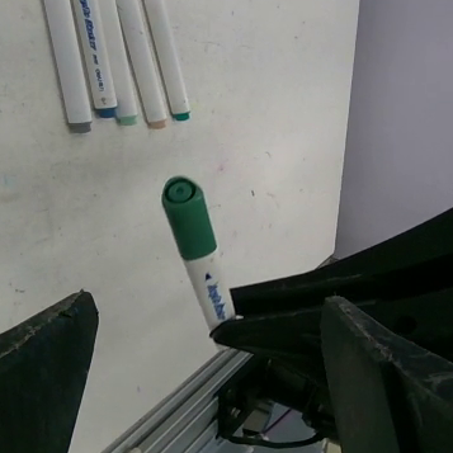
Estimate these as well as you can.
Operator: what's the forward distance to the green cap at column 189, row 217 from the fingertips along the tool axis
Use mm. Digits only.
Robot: 21
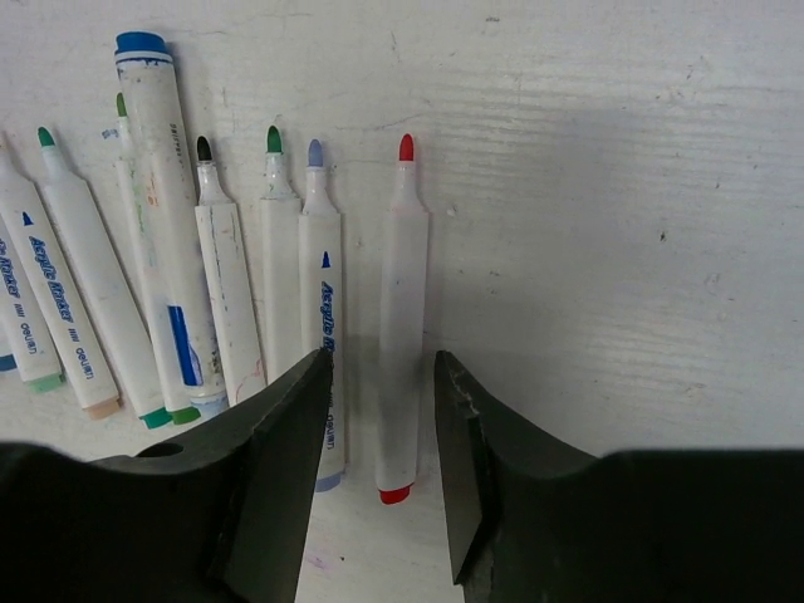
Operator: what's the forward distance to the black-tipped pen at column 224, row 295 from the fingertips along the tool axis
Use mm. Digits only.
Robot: 20
